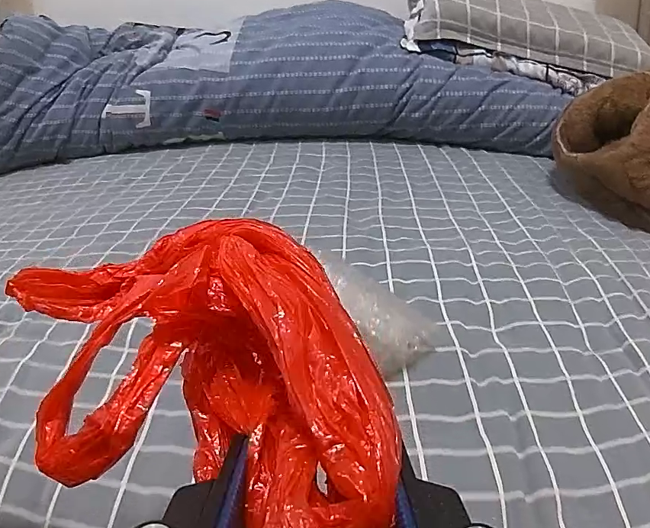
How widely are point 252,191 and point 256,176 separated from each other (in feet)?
0.238

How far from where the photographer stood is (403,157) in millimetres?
905

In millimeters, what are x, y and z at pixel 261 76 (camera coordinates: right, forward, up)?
(-129, 919, 392)

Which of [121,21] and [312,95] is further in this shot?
[121,21]

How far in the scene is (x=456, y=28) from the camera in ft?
3.094

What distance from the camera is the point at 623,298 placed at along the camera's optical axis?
0.443 meters

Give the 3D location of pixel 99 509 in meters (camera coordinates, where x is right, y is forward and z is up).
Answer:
(-0.145, 0.245, -0.151)

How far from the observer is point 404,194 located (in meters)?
0.725

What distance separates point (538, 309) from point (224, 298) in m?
0.394

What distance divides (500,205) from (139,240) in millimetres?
525

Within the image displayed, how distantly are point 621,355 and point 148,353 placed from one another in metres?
0.413

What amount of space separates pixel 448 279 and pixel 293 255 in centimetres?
37.6

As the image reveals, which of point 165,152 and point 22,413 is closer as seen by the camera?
point 22,413

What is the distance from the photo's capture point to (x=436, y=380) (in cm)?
35.1

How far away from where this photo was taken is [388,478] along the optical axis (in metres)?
0.092

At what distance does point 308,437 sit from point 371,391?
0.018m

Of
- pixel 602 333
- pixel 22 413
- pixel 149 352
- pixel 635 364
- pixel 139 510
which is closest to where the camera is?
pixel 149 352

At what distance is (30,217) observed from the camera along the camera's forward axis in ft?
2.337

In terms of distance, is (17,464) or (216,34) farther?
(216,34)

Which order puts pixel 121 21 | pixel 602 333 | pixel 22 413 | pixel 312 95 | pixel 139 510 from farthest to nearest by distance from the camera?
pixel 121 21, pixel 312 95, pixel 602 333, pixel 22 413, pixel 139 510

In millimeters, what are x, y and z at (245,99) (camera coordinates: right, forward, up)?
(-163, 932, 346)

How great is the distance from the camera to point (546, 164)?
0.900 metres

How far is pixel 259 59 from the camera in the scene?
3.026 ft
